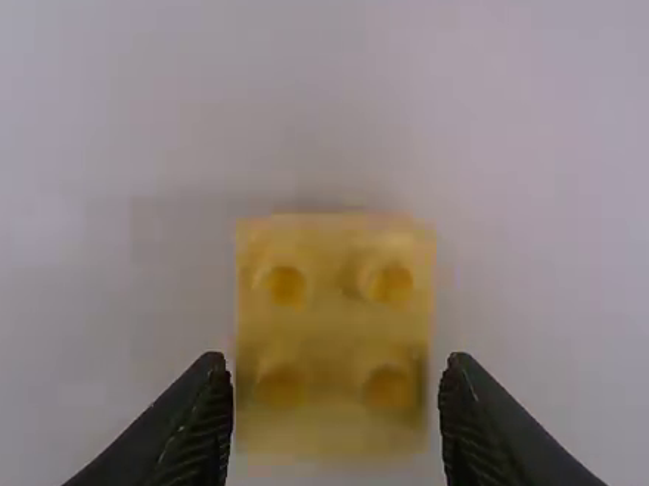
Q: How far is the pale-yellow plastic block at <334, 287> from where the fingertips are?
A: 0.6 inches
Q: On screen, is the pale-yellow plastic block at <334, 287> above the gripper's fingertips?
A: yes
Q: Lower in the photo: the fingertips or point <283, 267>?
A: the fingertips
